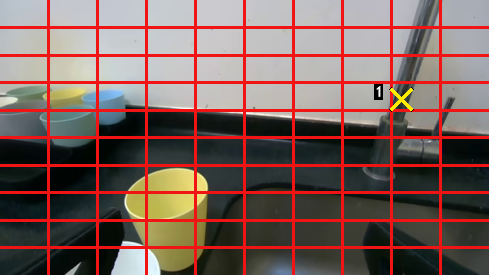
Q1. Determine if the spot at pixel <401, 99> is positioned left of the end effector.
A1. No.

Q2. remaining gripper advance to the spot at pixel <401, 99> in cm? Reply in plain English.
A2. Around 26.2 cm to go.

